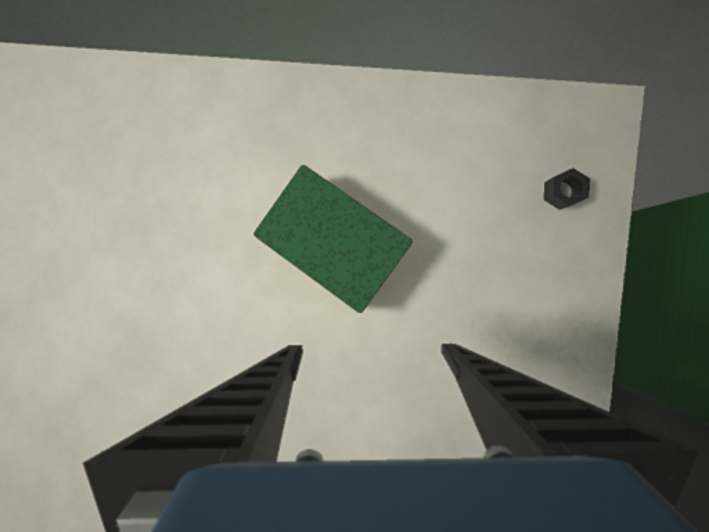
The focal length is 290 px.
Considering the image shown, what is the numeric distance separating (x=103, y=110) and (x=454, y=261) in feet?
1.144

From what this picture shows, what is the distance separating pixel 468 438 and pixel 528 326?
0.335ft

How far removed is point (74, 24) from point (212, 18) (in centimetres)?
60.6

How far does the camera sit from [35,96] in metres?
0.273

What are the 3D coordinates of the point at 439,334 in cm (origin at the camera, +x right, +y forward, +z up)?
(7.0, 23.5, -5.6)

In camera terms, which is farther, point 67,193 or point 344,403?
point 67,193

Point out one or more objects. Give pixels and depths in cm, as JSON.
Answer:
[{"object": "sponge", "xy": [333, 238], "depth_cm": 20.6}, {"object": "nut", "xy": [575, 186], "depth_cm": 22.4}]

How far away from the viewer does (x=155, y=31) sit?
116.1 cm

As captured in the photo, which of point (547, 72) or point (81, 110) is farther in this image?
point (547, 72)

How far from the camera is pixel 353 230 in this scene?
0.205m

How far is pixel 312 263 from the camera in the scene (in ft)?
0.679

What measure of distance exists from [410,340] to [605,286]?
0.159m

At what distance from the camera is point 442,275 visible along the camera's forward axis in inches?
9.29

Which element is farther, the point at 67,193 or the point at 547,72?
the point at 547,72

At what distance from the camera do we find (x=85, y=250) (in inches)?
10.38

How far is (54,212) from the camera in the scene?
10.53 inches

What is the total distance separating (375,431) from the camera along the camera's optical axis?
23.6 cm

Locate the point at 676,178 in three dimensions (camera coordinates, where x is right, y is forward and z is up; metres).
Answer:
(1.103, 0.979, 0.301)
